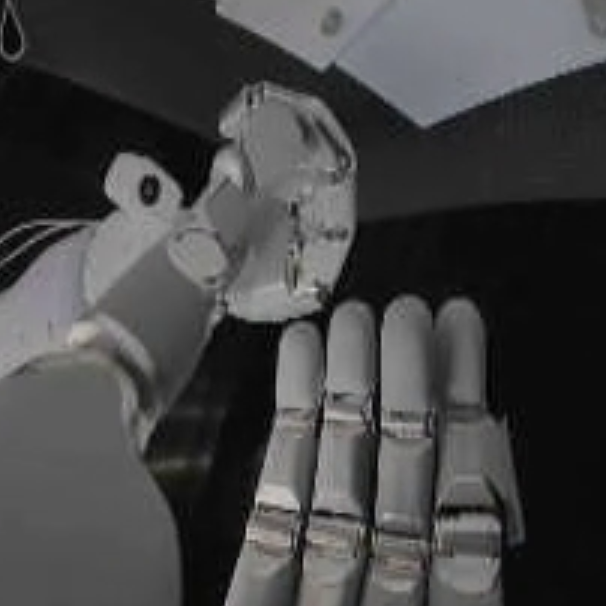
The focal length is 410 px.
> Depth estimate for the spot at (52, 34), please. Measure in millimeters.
About 442 mm from the camera.
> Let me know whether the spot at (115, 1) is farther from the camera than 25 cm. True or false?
true
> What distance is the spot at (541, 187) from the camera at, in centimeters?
39 cm or so.
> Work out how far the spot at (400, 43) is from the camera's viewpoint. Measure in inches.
About 12 in from the camera.
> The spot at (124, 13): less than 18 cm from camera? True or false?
false
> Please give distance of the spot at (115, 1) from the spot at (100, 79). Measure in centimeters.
Roughly 22 cm in a straight line.
